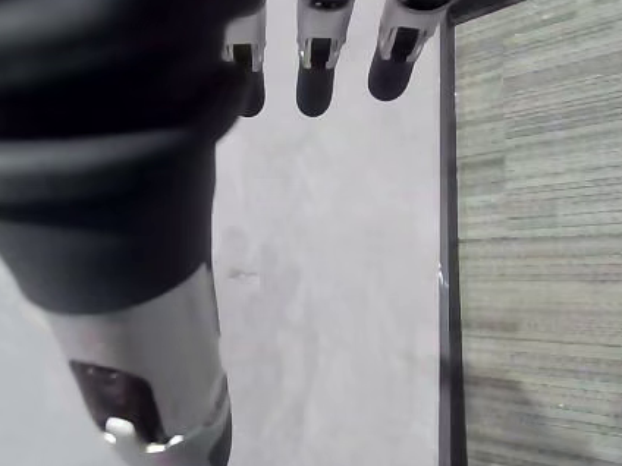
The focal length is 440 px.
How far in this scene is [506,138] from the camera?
0.67 m

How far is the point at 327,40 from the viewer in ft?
0.49

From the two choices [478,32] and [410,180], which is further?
[478,32]

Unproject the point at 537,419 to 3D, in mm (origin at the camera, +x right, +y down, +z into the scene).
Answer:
(256, 214, 557)

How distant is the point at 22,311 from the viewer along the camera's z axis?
0.513 feet

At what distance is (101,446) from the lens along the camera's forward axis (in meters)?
0.18

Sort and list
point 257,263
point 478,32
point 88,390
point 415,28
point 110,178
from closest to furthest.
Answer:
point 110,178, point 88,390, point 415,28, point 257,263, point 478,32

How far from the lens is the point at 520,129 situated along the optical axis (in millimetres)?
667

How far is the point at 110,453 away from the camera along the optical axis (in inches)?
7.37

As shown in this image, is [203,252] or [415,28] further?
[415,28]

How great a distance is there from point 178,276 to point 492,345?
1.998 ft

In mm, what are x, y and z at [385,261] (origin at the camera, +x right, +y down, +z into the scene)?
(73, 28, 462)

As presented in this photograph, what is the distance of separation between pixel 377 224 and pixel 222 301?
0.24m

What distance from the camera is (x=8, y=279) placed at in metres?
0.15

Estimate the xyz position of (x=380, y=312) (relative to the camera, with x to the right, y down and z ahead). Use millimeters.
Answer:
(65, 76, 442)

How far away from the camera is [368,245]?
1.417 feet

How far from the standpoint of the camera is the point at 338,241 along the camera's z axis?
0.38 metres

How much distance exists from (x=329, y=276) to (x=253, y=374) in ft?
0.38

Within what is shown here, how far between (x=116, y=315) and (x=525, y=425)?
0.61 meters

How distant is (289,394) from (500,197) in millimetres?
469

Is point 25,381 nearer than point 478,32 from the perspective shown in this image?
Yes

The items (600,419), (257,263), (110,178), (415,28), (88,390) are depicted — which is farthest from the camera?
(600,419)
